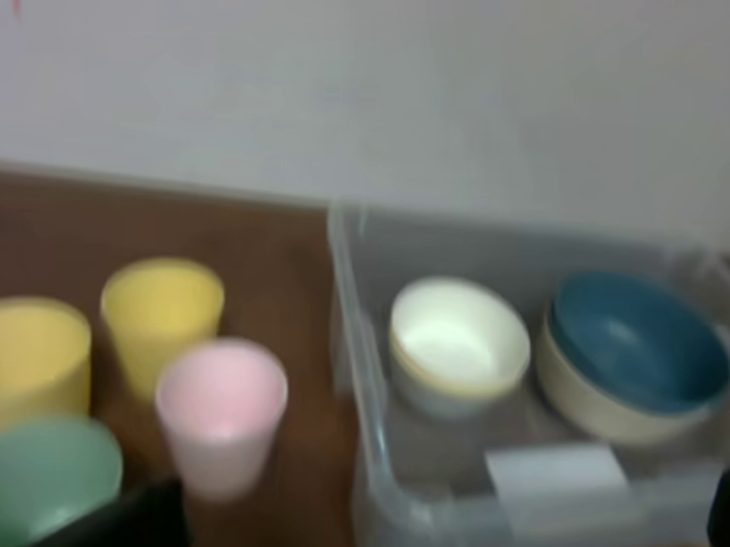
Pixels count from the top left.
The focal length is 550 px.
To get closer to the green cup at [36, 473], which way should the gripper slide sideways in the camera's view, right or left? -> left
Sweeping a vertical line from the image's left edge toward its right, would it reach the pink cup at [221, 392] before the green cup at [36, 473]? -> no
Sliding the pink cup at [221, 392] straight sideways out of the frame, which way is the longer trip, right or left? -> right
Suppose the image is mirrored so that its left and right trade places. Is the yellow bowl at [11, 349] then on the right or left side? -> right
